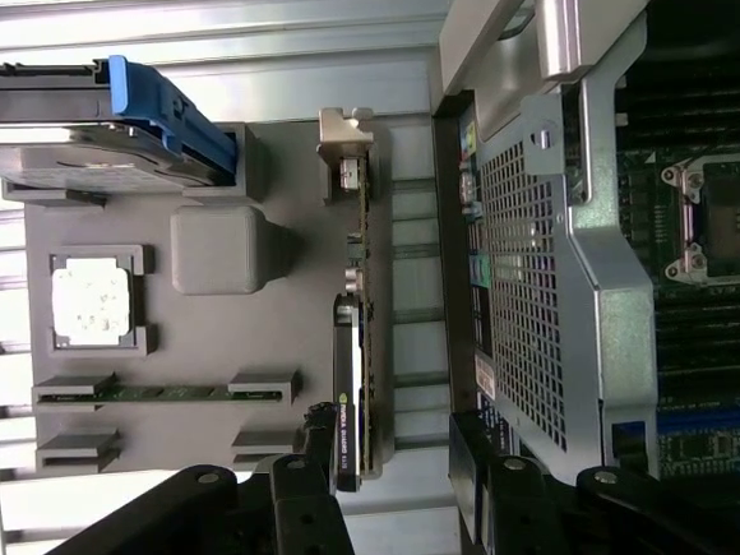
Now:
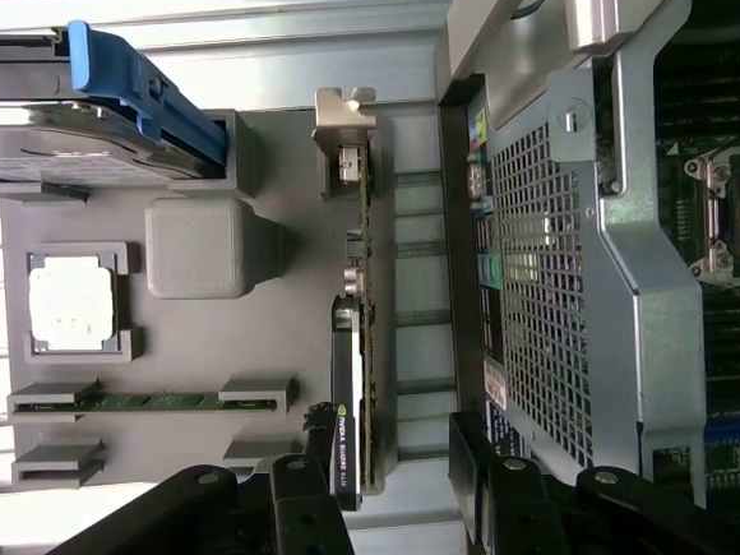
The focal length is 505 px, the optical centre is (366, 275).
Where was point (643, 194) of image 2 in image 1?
[606, 202]
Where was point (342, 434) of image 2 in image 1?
[343, 420]
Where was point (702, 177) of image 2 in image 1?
[678, 184]
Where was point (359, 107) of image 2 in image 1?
[358, 124]
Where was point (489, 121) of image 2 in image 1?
[478, 134]
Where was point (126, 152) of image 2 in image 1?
[150, 164]
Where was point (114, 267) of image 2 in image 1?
[130, 268]
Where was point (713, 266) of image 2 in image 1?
[689, 266]
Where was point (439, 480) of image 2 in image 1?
[435, 468]
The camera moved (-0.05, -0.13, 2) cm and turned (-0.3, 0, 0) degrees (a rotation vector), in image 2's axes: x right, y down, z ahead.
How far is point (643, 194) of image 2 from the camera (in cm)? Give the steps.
Match in image 1: (606, 202)
Lens distortion: small
Corrected for the turn = (606, 202) rotated by (0.3, 0, 0) degrees = (606, 199)
Parallax in x = 606 − 643 = -37 px
Pixels from centre = 606 − 366 = 240 px
Depth = (focal length × move right − pixels from centre × move ahead) / parallax = (505 × (-0.05) − 240 × 2) / (-37) = (-25.25 − 480) / (-37) = -505.25 / (-37) = 13.7 cm
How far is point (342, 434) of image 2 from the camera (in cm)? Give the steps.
Match in image 1: (343, 420)
Lens distortion: small
Corrected for the turn = (343, 420) rotated by (0.3, 0, 0) degrees = (343, 417)
Parallax in y = 417 − 434 = -17 px
Pixels from centre = 417 − 275 = 142 px
Depth = (focal length × move down − pixels from centre × move ahead) / parallax = (505 × (-0.13) − 142 × 2) / (-17) = (-65.65 − 284) / (-17) = -349.65 / (-17) = 20.6 cm
